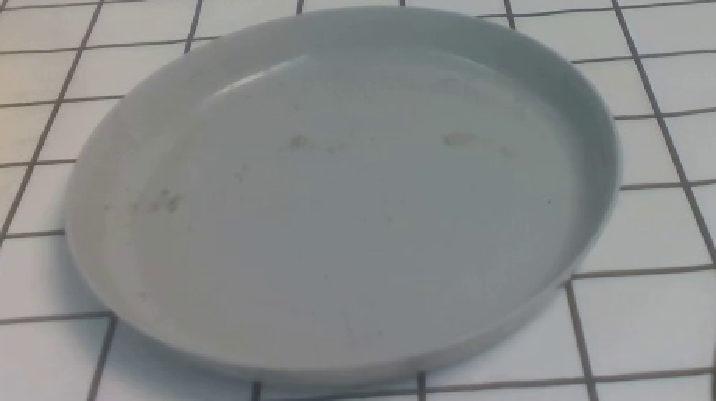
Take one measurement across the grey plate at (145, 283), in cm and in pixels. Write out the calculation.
Actual span: about 18.5 cm
Edges: (75, 263), (617, 132)
Span in pixels = sqrt((617 - 75)^2 + (263 - 132)^2) = 558 px
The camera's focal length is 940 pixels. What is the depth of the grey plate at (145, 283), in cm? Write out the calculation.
Depth = focal length * actual span / span in pixels = 940 * 18.5 / 558 = 31.2 cm
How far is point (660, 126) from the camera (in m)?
0.357
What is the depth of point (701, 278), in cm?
29.7
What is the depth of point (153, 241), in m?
0.322
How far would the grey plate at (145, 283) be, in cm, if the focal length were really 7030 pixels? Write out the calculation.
Depth = focal length * actual span / span in pixels = 7030 * 18.5 / 558 = 233.1 cm
